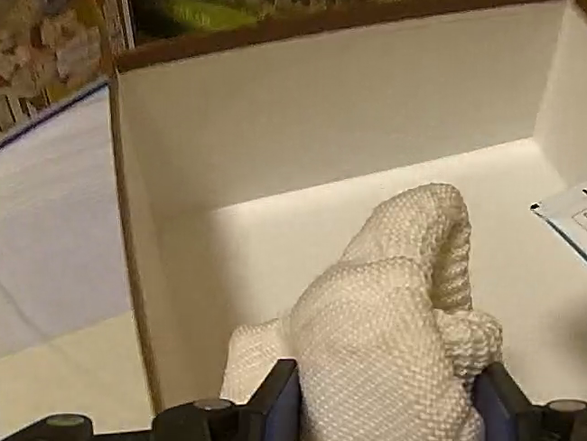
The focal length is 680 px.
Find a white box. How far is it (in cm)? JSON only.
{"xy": [261, 142], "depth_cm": 34.6}
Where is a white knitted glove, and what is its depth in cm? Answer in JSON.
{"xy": [386, 338], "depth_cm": 13.0}
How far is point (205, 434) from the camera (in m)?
0.091
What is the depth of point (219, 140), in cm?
33.4
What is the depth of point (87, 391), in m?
0.296
